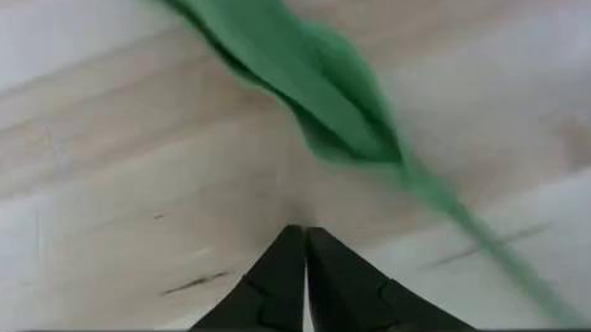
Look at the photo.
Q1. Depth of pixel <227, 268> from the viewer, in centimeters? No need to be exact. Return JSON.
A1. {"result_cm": 10}

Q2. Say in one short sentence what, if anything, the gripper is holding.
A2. The gripper doesn't appear to be holding anything.

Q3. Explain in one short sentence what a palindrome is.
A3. A palindrome is a word or phrase that reads the same forwards and backwards, such as "level".

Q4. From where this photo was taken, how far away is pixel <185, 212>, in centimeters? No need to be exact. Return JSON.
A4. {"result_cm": 10}

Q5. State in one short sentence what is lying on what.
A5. A long, twisted green object is lying on a light wood-look surface.

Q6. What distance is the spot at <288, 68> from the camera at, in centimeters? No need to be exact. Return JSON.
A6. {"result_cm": 10}

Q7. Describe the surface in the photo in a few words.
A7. A pale, wood-look surface with dark marks

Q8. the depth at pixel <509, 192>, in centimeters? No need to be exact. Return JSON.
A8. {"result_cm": 11}

